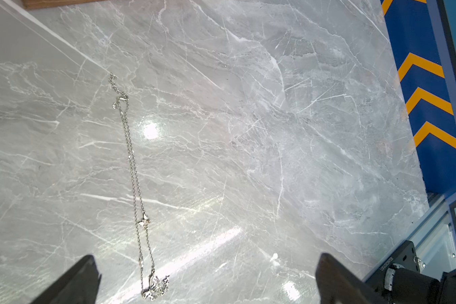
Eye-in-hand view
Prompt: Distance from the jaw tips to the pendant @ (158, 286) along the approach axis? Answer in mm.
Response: approximately 82 millimetres

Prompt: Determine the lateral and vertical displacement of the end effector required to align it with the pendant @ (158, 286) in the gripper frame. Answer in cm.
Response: left: 5.2 centimetres / down: 14.5 centimetres

